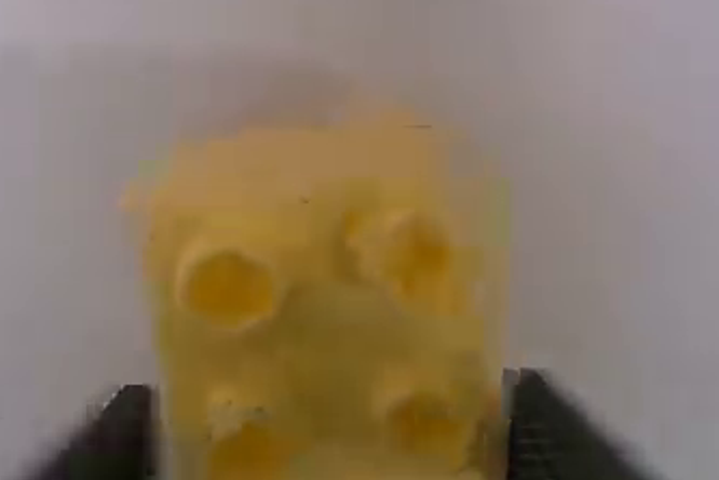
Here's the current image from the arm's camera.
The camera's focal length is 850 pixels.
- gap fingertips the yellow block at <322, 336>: 0.019 m.
